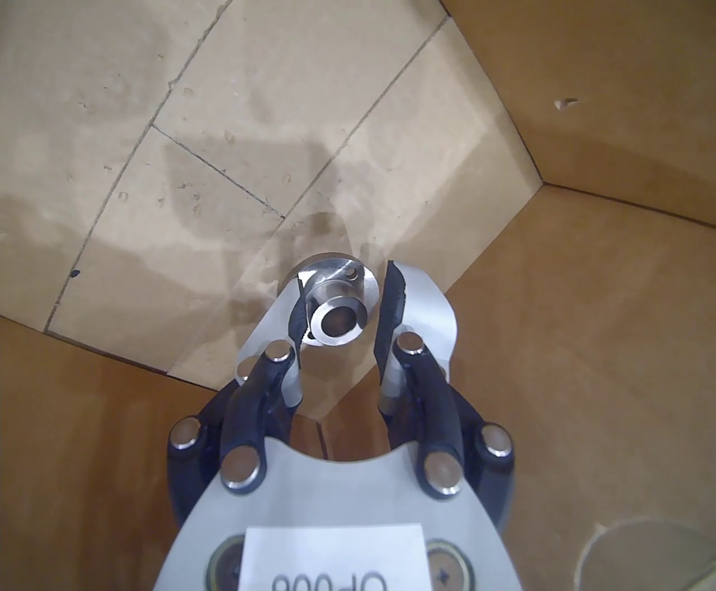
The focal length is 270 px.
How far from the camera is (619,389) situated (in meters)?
0.09

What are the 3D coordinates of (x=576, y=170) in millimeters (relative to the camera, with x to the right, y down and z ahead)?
(115, -58, 126)

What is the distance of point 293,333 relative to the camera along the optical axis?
0.336ft

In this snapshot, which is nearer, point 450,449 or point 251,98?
point 450,449

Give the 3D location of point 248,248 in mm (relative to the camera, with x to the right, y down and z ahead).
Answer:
(-48, -18, 128)

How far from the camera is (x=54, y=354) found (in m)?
0.11

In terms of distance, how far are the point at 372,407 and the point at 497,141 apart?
175 millimetres

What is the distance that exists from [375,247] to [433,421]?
0.317ft

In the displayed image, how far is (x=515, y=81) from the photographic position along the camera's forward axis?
10.8 cm

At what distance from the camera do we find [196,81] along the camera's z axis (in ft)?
0.30

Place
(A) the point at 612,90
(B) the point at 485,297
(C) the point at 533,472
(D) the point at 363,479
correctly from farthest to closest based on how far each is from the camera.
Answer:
1. (B) the point at 485,297
2. (C) the point at 533,472
3. (A) the point at 612,90
4. (D) the point at 363,479

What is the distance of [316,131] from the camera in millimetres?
111

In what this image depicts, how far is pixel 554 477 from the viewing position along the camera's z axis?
97 mm

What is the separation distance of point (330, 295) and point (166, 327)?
0.09m

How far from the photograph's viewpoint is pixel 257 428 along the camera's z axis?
65 millimetres

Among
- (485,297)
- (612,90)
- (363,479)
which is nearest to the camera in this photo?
(363,479)

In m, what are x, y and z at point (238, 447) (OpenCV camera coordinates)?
(-0.025, 0.036, 0.058)

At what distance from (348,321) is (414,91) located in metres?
0.11

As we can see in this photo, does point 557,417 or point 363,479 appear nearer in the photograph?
point 363,479

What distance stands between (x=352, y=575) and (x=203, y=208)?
12.6 centimetres

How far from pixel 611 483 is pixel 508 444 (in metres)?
0.06

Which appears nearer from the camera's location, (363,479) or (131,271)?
(363,479)

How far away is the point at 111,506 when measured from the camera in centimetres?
9.2
